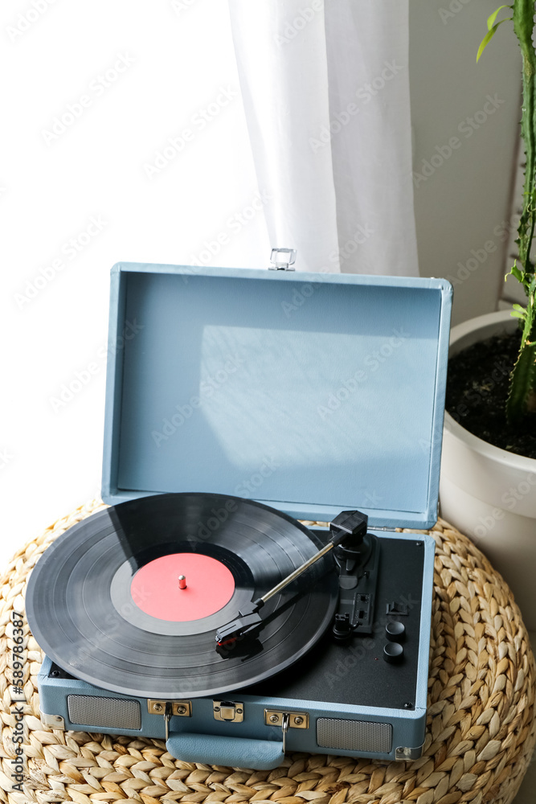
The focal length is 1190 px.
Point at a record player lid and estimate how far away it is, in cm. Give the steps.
Position in the image: (279, 388)
Edge pixels: (108, 371), (443, 408)
Apparent size = sqrt((443 - 108)**2 + (408 - 371)**2) = 337 px
Actual size ~ 36.6 cm
Depth = focal length * actual size / apparent size = 1190 * 36.6 / 337 = 129.2 cm
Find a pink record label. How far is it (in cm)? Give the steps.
Position in the image: (177, 598)
Edge pixels: (130, 591), (234, 583)
Apparent size = sqrt((234 - 130)**2 + (591 - 583)**2) = 104 px
Actual size ~ 10.1 cm
Depth = focal length * actual size / apparent size = 1190 * 10.1 / 104 = 115.6 cm
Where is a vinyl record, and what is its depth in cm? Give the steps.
Position in the image: (171, 624)
Edge pixels: (26, 609), (335, 580)
Apparent size = sqrt((335 - 26)**2 + (609 - 580)**2) = 310 px
Actual size ~ 29.6 cm
Depth = focal length * actual size / apparent size = 1190 * 29.6 / 310 = 113.6 cm
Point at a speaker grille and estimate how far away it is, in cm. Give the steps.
Position in the image: (354, 735)
Edge pixels: (317, 731), (392, 739)
Apparent size = sqrt((392 - 317)**2 + (739 - 731)**2) = 75 px
Actual size ~ 6.7 cm
Depth = focal length * actual size / apparent size = 1190 * 6.7 / 75 = 106.3 cm
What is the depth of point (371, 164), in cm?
143.8
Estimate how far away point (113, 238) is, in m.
1.39
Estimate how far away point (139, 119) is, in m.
1.33
